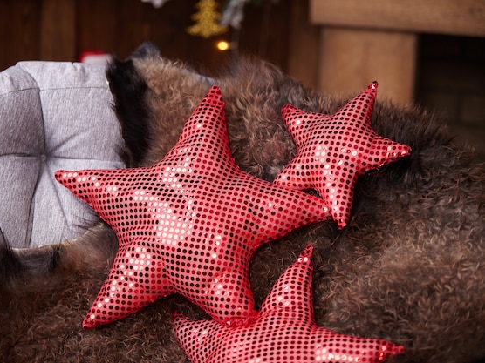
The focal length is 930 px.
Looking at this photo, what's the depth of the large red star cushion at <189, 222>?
Looks like 136 cm.
